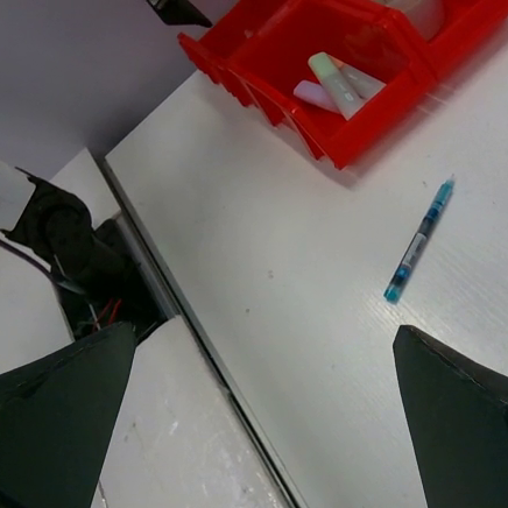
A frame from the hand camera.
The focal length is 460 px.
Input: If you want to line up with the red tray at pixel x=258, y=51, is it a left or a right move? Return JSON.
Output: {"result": "left"}
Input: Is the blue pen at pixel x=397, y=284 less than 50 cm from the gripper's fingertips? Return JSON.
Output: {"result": true}
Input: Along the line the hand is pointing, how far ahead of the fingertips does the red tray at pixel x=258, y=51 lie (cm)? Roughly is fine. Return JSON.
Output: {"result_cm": 42}
